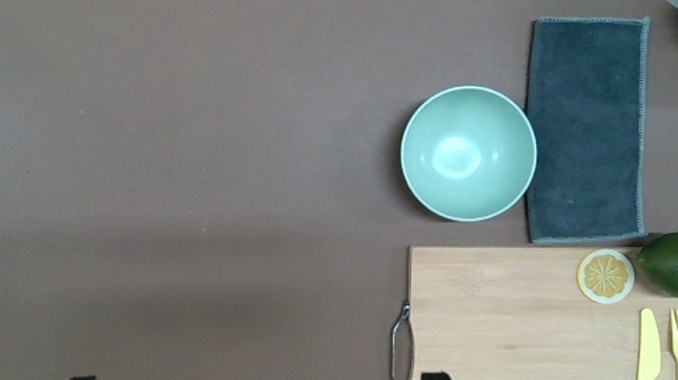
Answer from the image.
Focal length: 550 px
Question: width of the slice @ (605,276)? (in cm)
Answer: Approx. 5.9 cm.

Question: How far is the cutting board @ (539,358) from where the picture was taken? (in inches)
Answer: Approx. 22.7 in.

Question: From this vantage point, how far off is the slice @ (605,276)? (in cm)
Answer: Approx. 57.1 cm.

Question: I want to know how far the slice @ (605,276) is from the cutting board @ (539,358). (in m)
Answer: Approx. 0.111 m.

